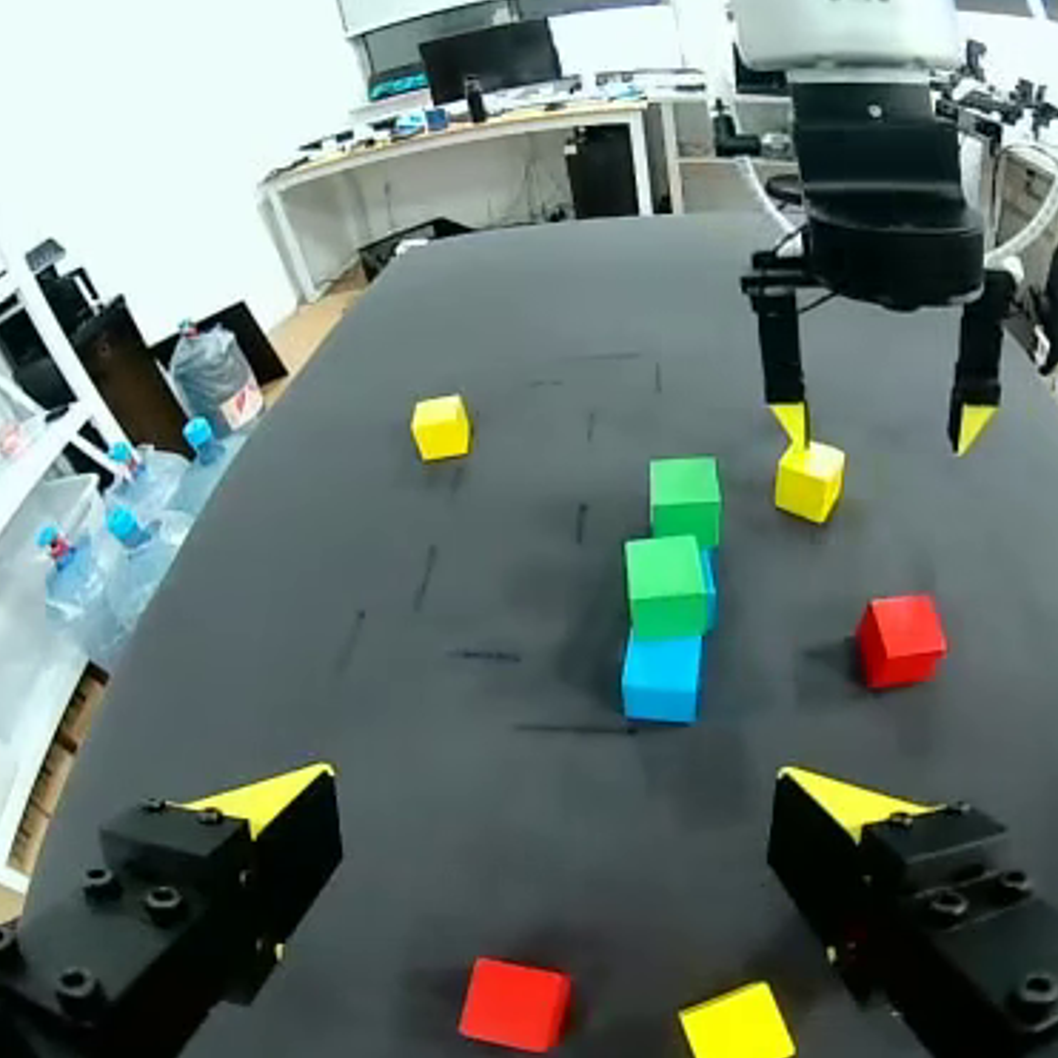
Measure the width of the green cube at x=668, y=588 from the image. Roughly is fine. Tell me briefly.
About 3 cm, judging by the image.
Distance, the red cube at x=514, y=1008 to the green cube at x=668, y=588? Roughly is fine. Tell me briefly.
Looks like 16 cm.
